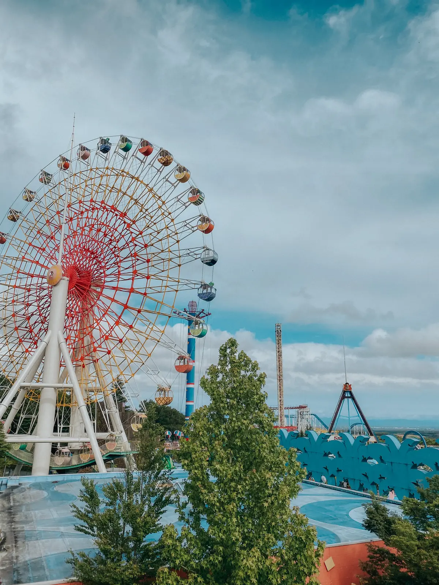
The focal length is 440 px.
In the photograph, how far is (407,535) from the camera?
578 inches

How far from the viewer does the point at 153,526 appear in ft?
41.6

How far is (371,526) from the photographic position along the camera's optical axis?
16484 mm

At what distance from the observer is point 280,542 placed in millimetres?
16281

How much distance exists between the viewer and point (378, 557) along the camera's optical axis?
51.0ft

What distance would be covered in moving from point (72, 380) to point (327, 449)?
17321 mm

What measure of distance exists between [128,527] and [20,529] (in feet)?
12.9

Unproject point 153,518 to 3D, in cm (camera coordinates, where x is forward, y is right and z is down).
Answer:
(1281, -191, 651)

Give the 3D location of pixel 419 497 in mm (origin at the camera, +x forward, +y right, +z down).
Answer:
(22578, 10127, 10424)

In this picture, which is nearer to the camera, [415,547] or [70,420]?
[415,547]

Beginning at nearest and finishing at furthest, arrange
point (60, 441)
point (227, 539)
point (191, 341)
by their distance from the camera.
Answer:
1. point (227, 539)
2. point (60, 441)
3. point (191, 341)

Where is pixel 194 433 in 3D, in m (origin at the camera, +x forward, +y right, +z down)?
(12.27, -0.70, 3.89)

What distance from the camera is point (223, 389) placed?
12.7 meters

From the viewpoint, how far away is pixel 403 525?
14906 mm

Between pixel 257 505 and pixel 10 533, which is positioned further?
pixel 10 533

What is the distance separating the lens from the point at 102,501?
13461mm

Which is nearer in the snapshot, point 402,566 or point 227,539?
point 227,539

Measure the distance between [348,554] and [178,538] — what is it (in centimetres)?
821

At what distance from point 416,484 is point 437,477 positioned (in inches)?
205

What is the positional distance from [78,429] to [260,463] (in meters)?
25.3

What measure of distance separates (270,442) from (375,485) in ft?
56.8

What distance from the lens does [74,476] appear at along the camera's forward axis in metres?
26.1

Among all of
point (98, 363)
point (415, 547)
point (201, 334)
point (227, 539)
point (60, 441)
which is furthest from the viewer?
point (201, 334)
